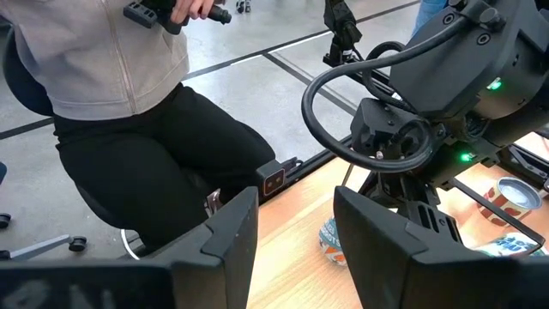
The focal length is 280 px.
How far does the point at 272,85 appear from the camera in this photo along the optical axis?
2257 mm

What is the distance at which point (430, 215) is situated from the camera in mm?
218

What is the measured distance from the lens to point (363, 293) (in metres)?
0.084

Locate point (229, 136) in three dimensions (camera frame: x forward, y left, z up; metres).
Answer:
(0.759, 0.121, 0.047)

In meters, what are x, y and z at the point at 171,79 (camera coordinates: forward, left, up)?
(0.781, 0.288, 0.209)

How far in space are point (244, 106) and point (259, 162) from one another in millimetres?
1347

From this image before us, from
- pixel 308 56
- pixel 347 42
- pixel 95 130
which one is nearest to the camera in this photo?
pixel 95 130

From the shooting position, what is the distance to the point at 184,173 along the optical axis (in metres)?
0.737

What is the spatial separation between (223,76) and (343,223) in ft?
7.683

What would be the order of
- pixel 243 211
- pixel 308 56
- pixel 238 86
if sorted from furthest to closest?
pixel 308 56
pixel 238 86
pixel 243 211

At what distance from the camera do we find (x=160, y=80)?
741mm

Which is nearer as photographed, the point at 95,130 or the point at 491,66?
the point at 491,66

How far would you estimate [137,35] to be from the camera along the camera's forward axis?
0.649 m

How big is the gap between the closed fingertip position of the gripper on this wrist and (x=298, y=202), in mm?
382

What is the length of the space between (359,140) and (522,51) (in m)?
0.115

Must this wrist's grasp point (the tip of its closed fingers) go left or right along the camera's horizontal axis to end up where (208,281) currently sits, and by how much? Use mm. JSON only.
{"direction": "left", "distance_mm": 21}

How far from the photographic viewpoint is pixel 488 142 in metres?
0.218

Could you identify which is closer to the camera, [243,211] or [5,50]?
[243,211]

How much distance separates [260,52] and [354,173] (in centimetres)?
236.5

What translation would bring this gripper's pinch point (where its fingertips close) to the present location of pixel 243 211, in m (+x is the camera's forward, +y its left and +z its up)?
(-0.031, 0.019, 0.002)

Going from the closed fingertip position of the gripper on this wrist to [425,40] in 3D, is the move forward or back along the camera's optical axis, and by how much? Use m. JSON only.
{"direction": "forward", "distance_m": 0.061}

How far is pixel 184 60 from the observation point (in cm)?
83.8

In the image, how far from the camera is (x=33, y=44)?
0.556 metres

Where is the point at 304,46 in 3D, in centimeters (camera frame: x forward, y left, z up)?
(280.9, -32.3, 108.5)

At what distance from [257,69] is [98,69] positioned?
1.893 meters

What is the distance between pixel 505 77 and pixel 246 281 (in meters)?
0.182

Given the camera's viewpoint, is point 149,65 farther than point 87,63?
Yes
